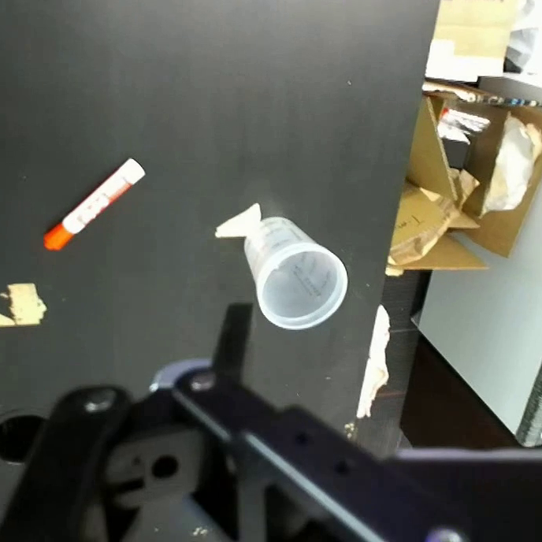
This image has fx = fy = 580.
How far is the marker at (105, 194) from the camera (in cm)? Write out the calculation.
Real size ≈ 12.7 cm
Edge pixels: (45, 247), (139, 165)
Size in the image = sqrt((139 - 45)^2 + (247 - 165)^2) = 125 px
Depth = focal length * real size / size in the image = 580 * 12.7 / 125 = 58.9 cm
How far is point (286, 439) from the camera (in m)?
0.09
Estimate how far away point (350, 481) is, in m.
0.08
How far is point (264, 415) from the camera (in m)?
0.10
